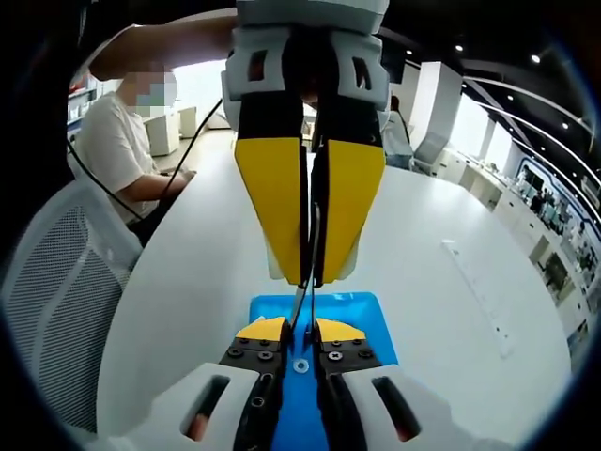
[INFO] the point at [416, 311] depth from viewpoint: 23 centimeters
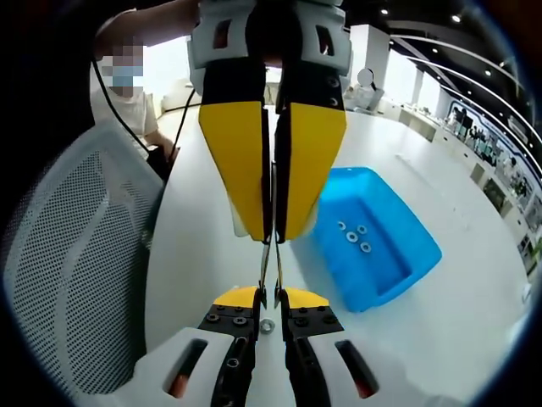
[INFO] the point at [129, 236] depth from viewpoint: 18 centimeters
